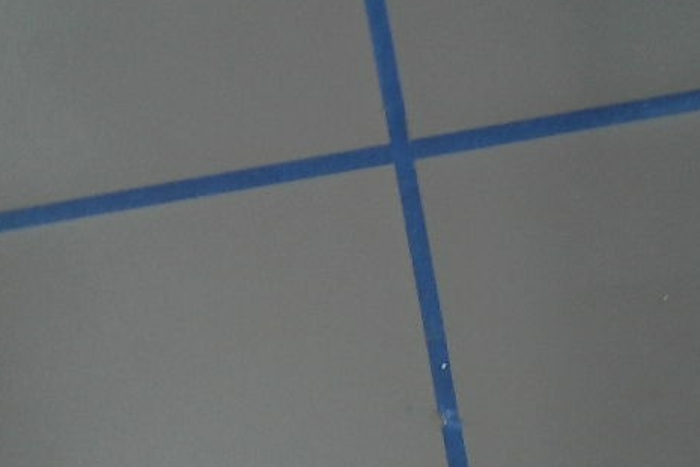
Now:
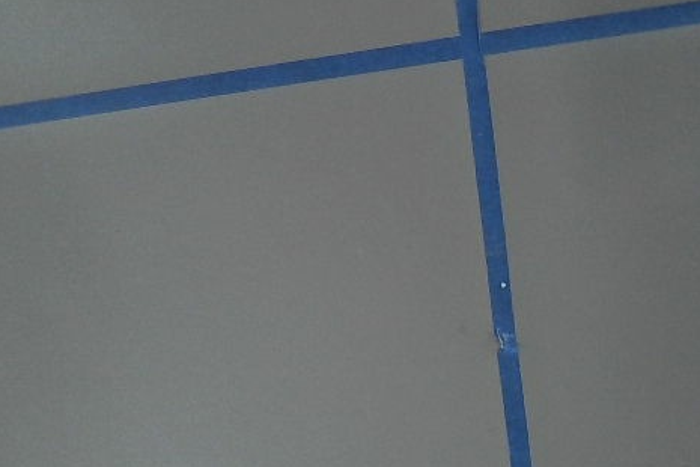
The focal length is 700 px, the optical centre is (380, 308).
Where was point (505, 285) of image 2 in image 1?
[445, 366]
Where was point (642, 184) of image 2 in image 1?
[565, 271]
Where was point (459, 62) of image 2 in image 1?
[391, 167]
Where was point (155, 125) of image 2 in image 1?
[112, 233]
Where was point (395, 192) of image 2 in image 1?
[338, 286]
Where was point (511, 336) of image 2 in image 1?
[453, 412]
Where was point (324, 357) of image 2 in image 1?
[279, 441]
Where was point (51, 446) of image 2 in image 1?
out of view
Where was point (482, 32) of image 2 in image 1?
[411, 139]
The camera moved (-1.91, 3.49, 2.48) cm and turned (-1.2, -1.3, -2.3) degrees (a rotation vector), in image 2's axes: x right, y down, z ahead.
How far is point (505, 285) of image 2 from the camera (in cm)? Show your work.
Match in image 1: (445, 366)
Lens distortion: small
With the camera's turn undone = (445, 366) rotated by (1.2, 1.3, 2.3) degrees = (459, 354)
Shift in y = 354 - 285 = 69 px
Pixels from centre = 354 - 308 = 46 px
Depth = (focal length × move down - pixels from centre × move ahead) / shift = (700 × 3.49 - 46 × 2.48) / 69 = (2443 - 114.08) / 69 = 2328.92 / 69 = 33.8 cm
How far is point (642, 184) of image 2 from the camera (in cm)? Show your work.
Match in image 1: (565, 271)
Lens distortion: small
With the camera's turn undone = (565, 271) rotated by (1.2, 1.3, 2.3) degrees = (584, 264)
Shift in y = 264 - 184 = 80 px
Pixels from centre = 264 - 308 = -44 px
Depth = (focal length × move down - pixels from centre × move ahead) / shift = (700 × 3.49 - (-44) × 2.48) / 80 = (2443 - (-109.12)) / 80 = 2552.12 / 80 = 31.9 cm
